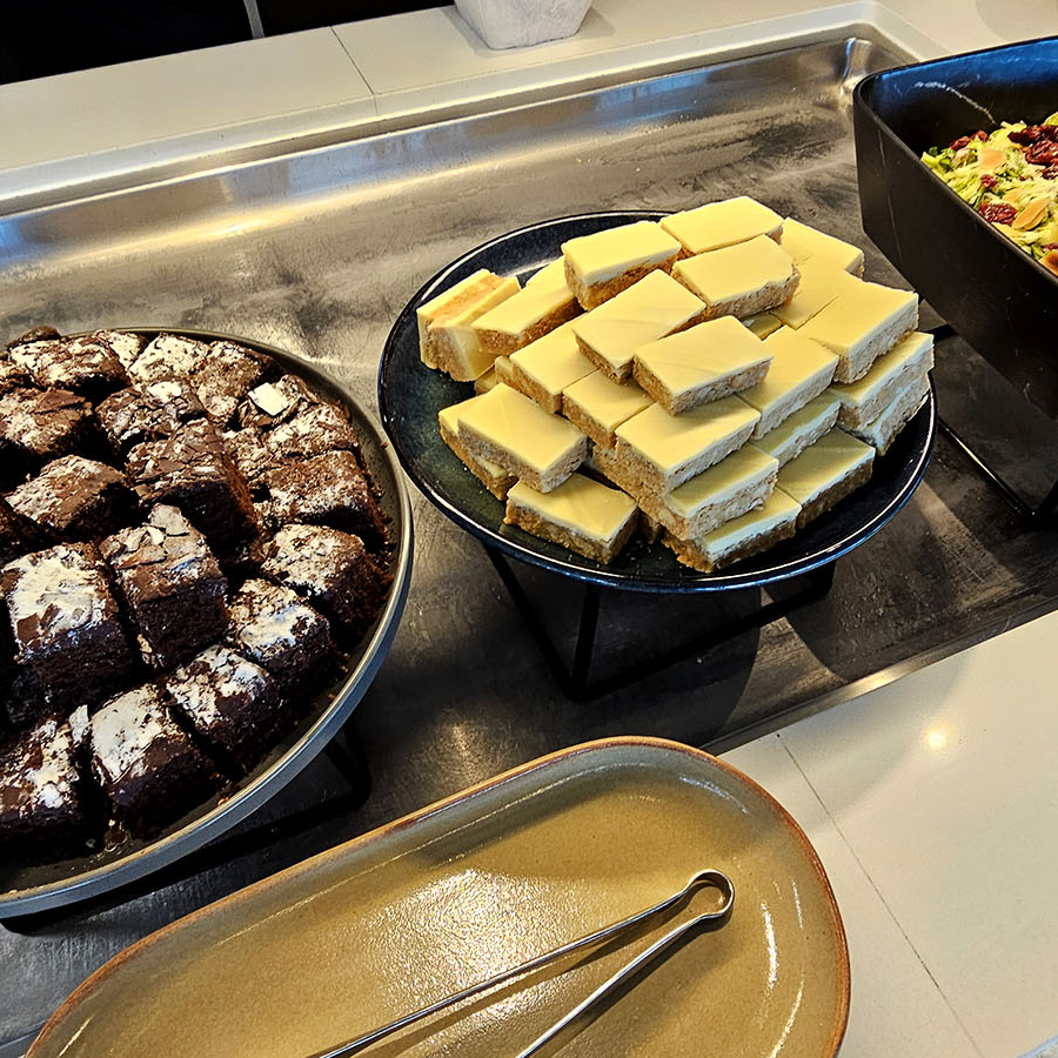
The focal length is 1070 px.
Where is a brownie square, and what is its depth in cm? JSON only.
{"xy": [168, 584], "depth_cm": 46.0}
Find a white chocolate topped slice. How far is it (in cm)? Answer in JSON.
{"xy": [701, 363], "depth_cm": 54.5}
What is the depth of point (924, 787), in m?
0.560
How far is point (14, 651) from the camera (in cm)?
45.8
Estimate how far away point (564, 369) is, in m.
0.581
